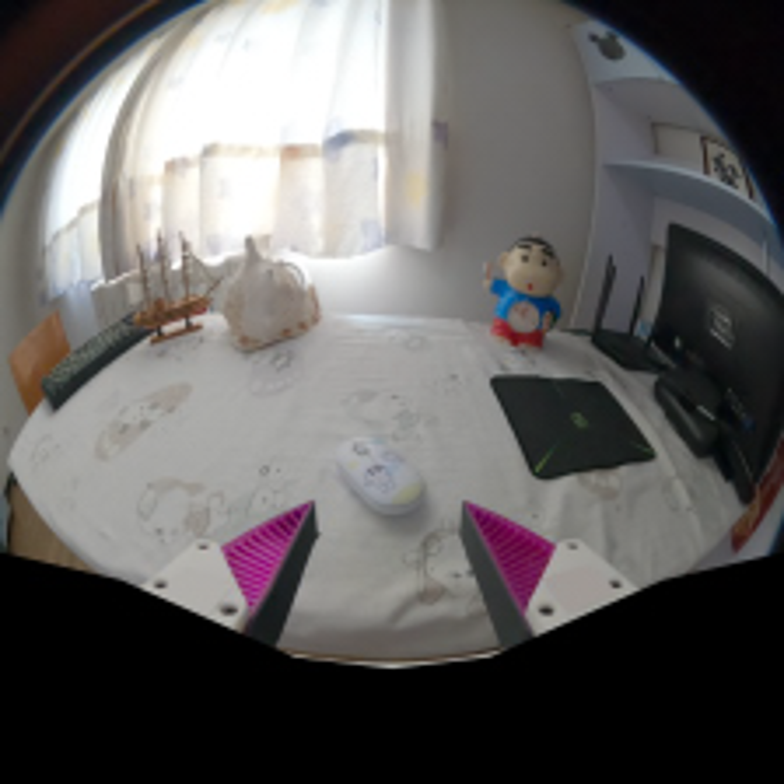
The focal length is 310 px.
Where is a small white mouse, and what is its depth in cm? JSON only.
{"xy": [372, 467], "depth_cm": 28.5}
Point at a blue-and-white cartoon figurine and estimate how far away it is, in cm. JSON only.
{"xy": [526, 309], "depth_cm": 53.1}
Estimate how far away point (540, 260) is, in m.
0.468
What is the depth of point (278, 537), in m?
0.111
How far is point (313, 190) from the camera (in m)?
0.611
